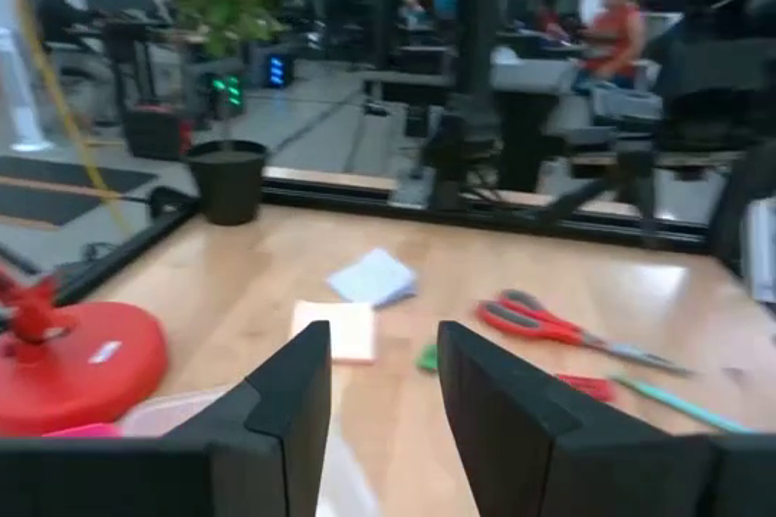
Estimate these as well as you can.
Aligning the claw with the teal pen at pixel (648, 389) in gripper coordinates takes 245 mm right and 178 mm down.
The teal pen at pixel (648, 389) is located 382 mm from the end effector's fingertips.
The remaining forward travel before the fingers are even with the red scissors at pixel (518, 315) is 328 mm.
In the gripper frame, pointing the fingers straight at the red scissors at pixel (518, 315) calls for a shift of 165 mm right and 155 mm down.
